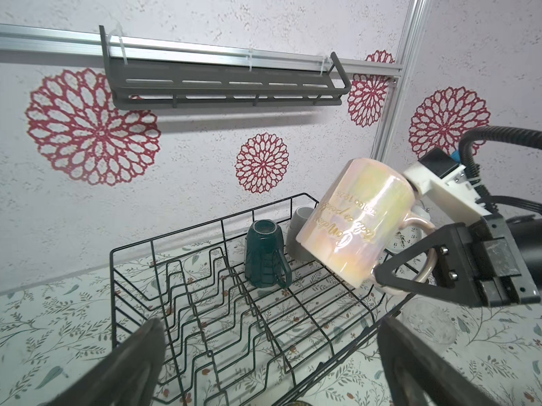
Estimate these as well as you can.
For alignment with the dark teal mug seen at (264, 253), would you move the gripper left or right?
left
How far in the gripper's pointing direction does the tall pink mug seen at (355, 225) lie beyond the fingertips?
4.1in
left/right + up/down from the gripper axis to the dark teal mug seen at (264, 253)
left: 1.0in, then down: 7.3in
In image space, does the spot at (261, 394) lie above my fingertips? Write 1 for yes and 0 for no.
0
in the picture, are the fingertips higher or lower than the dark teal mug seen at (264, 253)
lower
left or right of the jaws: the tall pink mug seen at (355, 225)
right
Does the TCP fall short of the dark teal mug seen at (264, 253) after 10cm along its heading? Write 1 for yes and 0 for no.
1
